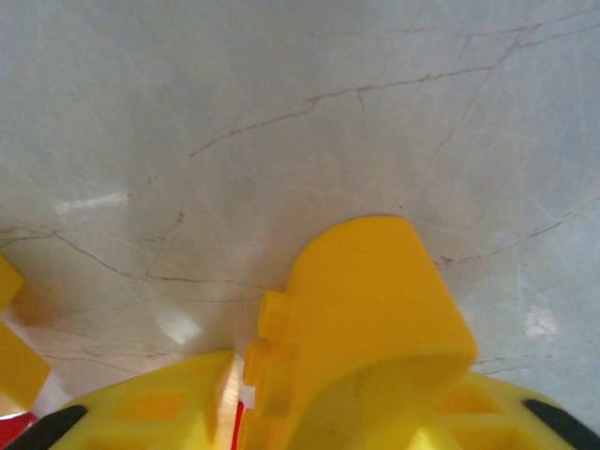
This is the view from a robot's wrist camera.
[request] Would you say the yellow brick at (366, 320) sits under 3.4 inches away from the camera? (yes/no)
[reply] yes
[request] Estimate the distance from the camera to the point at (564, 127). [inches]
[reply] Estimated at 2.5 inches.
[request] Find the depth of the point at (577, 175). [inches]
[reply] Somewhere near 2.7 inches.
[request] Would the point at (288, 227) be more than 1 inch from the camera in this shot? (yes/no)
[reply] yes
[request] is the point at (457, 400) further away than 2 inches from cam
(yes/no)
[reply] yes
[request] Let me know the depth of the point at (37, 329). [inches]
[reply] Its depth is about 3.2 inches.
